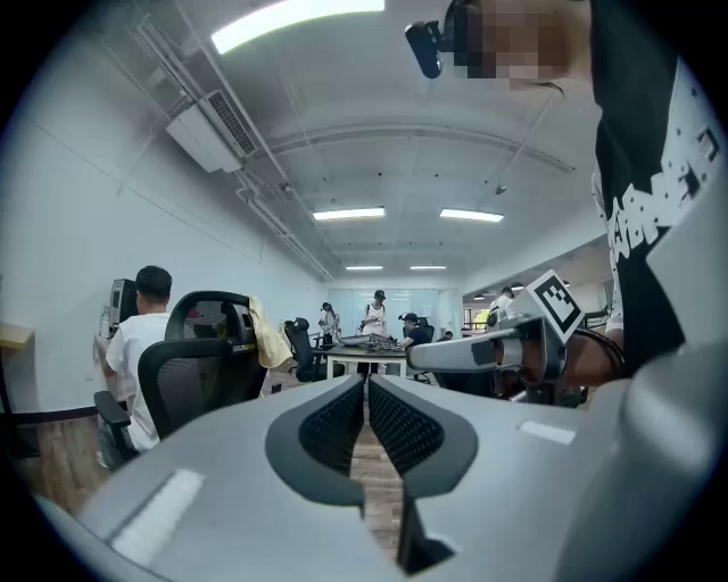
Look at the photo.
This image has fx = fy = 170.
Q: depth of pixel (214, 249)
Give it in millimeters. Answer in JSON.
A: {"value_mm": 2040}
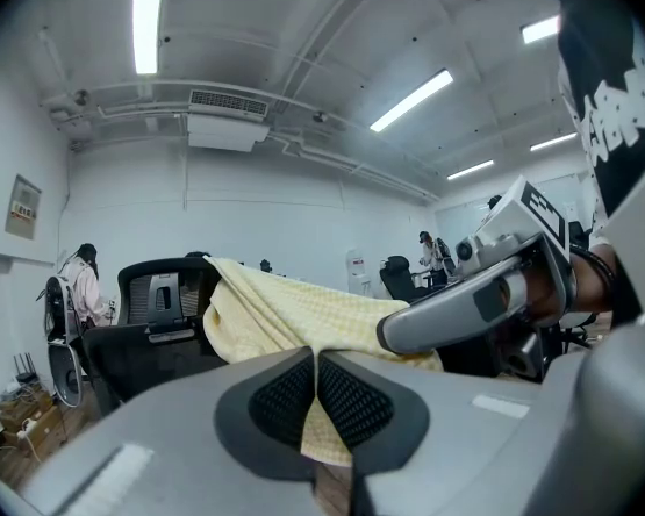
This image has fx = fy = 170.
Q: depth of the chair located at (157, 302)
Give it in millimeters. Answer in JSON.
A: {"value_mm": 250}
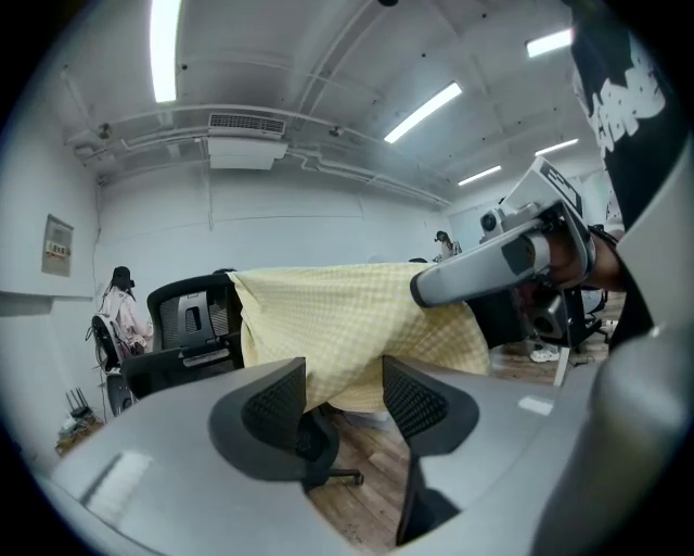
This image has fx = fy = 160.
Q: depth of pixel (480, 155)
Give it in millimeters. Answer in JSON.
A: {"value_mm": 3253}
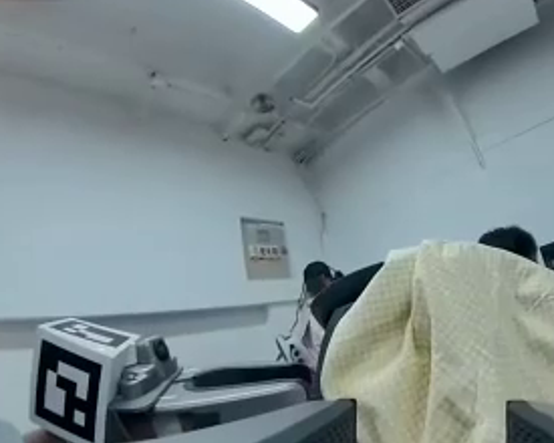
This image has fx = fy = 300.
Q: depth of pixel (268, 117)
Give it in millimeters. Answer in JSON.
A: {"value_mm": 2964}
